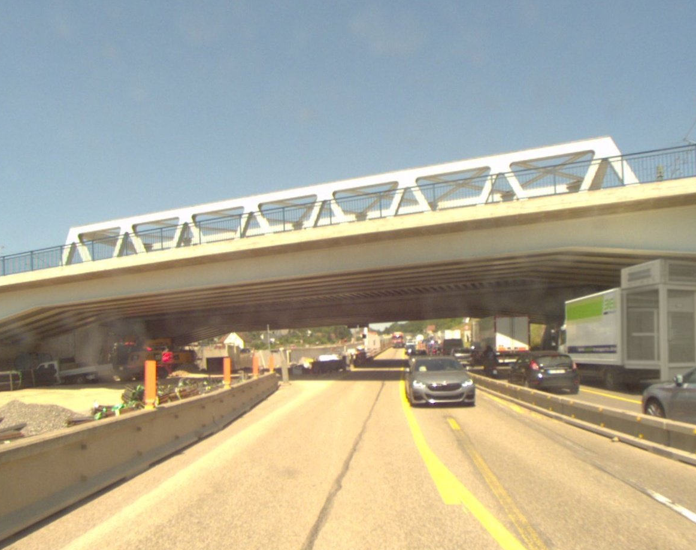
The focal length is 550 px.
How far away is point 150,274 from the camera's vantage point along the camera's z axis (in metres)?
31.6

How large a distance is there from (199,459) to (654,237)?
21.4 metres

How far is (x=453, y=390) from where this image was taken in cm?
1563

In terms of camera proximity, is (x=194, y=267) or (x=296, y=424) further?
(x=194, y=267)

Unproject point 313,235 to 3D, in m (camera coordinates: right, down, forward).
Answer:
(-1.72, -1.77, 26.66)

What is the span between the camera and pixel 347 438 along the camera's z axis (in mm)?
10448

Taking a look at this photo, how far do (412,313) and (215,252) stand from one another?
113 ft

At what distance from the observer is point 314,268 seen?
28.2 metres

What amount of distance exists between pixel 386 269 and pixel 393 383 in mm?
5784

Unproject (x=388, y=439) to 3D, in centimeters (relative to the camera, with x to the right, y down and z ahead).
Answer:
(77, 318, 1025)

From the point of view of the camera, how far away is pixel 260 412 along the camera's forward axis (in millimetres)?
14960

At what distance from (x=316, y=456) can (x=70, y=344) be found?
50125 millimetres

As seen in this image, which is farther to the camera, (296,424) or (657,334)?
(657,334)

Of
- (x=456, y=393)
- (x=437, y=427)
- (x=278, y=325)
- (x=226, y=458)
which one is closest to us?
(x=226, y=458)

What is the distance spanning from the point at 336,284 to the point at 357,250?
5.81m

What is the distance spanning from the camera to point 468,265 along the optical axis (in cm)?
2768

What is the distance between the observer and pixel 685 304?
54.6ft

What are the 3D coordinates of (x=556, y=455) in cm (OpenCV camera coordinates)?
(327, 284, 841)

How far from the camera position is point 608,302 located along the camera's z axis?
19.2 metres

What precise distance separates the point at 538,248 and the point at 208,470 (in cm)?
2028

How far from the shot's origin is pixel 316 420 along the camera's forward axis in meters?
13.2

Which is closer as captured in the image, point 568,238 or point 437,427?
point 437,427

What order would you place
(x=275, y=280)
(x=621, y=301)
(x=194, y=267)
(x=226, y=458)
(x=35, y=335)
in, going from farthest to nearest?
(x=35, y=335), (x=194, y=267), (x=275, y=280), (x=621, y=301), (x=226, y=458)
